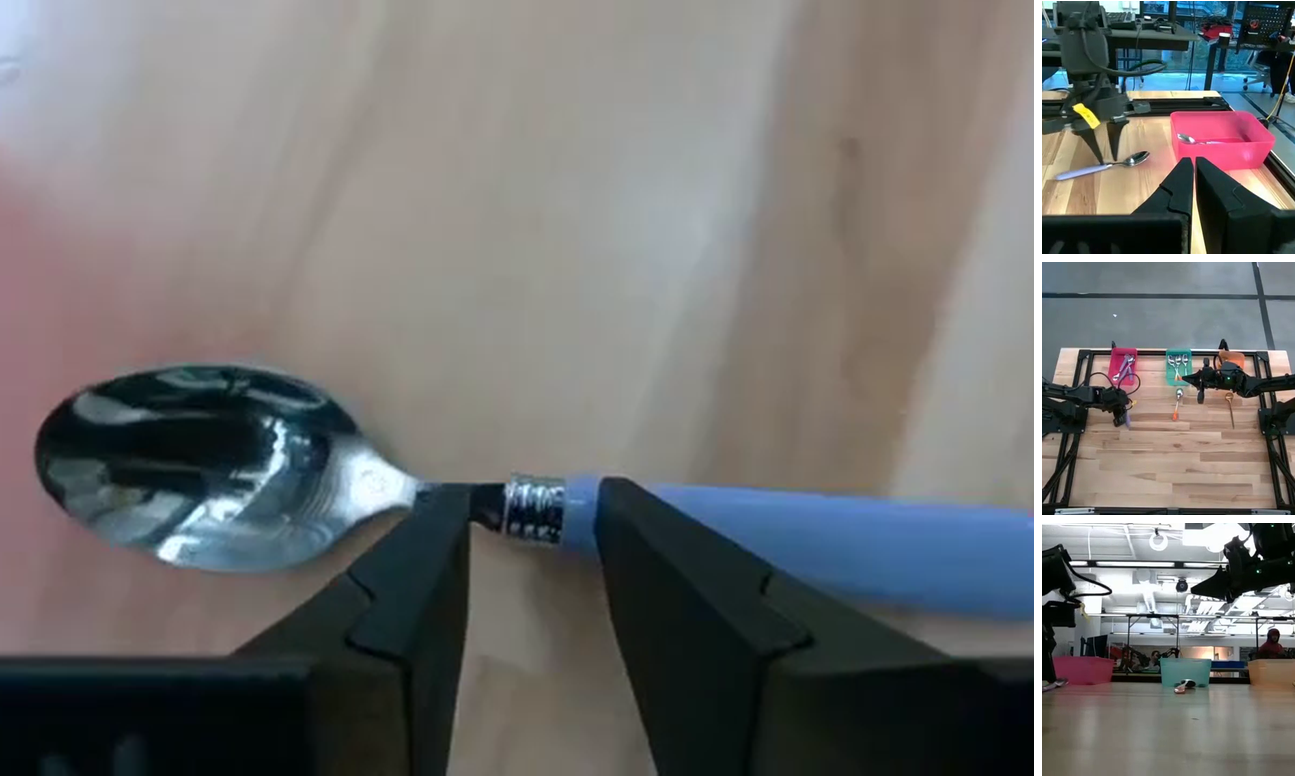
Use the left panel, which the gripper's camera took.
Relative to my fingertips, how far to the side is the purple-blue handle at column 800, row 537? 3.9 cm to the right
